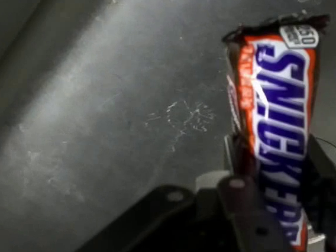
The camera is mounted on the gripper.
how far pixel (188,31) from the bowl floor at (93,128)
Use mm. 119 millimetres.
Please tell me whether the bowl floor at (93,128) or pixel (252,242) is farther from the camera. The bowl floor at (93,128).
depth of pixel (172,21)
Use mm. 355 millimetres.
Pixel (4,228) and pixel (263,43): which is further from the camera? Pixel (4,228).
Taking 270 millimetres as the threshold, is pixel (138,152) beyond it from the camera? Yes.
How far does pixel (270,4) lie from the point of view of this shot? Use mm. 347 millimetres.
